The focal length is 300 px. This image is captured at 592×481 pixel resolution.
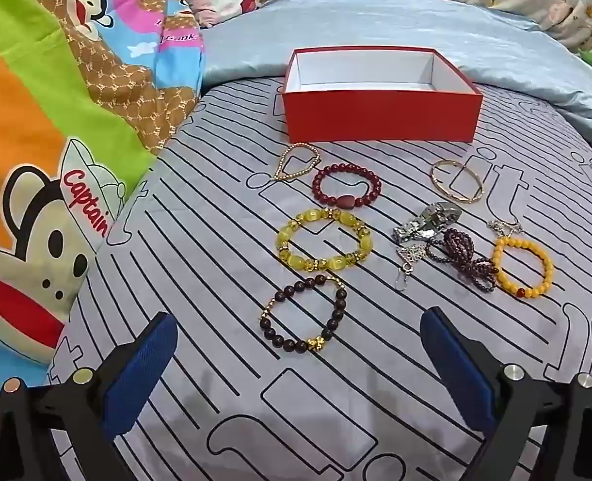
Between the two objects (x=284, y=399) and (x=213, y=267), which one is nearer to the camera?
(x=284, y=399)

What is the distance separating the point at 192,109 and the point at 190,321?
15.49 inches

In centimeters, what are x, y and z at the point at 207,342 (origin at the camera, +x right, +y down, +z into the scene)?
(-6.3, 7.4, 20.1)

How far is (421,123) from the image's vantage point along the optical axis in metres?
0.29

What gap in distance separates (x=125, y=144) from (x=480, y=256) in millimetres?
431

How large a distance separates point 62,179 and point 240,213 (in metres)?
0.19

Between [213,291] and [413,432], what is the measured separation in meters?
0.18

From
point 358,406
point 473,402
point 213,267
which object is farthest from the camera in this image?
point 213,267

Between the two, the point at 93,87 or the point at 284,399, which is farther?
the point at 93,87

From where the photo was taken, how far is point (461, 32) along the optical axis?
56.0 cm

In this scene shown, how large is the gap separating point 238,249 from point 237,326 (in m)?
0.07

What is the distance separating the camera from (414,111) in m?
0.28

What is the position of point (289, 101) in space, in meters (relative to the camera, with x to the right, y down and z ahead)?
(-0.007, -0.147, 0.292)

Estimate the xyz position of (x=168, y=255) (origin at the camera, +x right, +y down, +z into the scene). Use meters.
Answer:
(-0.115, 0.015, 0.252)

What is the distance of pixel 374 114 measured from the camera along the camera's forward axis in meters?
0.29

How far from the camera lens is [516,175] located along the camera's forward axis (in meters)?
0.26

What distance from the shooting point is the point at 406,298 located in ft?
0.67

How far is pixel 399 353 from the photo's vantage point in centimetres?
17.9

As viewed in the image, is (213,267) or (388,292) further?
(213,267)

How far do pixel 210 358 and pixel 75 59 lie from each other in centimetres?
40.8

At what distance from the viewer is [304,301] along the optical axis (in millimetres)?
214

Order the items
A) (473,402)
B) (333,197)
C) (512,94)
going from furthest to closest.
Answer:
(512,94) > (333,197) > (473,402)

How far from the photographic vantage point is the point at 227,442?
0.506 feet
